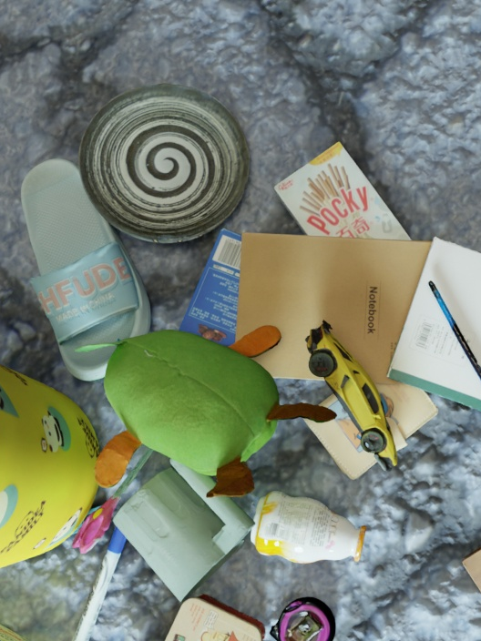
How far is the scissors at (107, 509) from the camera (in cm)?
84.4
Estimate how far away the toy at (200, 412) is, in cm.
77.4
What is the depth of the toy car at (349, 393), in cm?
79.5
